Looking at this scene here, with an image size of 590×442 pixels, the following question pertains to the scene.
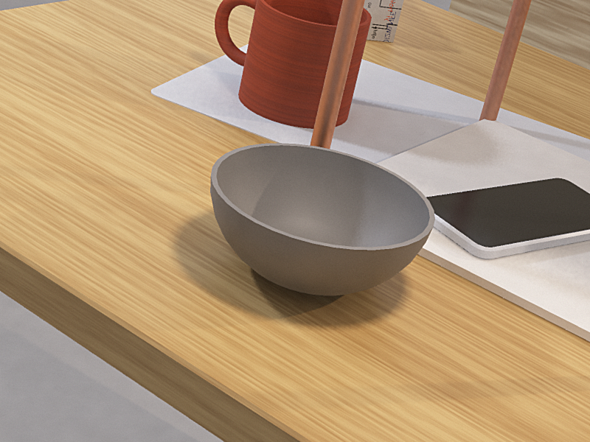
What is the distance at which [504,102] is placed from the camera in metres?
1.052

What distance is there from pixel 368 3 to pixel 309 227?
39.3cm

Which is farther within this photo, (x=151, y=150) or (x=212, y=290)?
(x=151, y=150)

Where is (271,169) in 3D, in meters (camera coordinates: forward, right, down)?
(0.762, -0.014, -0.030)

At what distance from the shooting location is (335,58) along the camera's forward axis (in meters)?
0.770

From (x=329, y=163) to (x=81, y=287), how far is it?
0.581 ft

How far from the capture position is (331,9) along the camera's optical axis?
37.61 inches

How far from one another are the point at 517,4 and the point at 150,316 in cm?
42.8

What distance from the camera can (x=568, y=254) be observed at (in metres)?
0.808

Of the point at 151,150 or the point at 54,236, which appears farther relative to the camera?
the point at 151,150

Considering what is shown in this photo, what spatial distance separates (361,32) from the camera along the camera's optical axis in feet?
2.962

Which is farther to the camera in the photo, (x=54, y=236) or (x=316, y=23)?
(x=316, y=23)

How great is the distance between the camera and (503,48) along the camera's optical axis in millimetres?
967

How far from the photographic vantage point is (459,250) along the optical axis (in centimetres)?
78.2

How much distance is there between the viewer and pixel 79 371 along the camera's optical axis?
2.169m

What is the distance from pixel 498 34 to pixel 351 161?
49.7cm

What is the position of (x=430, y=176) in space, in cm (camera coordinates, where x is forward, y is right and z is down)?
(87.3, 9.0, -3.0)
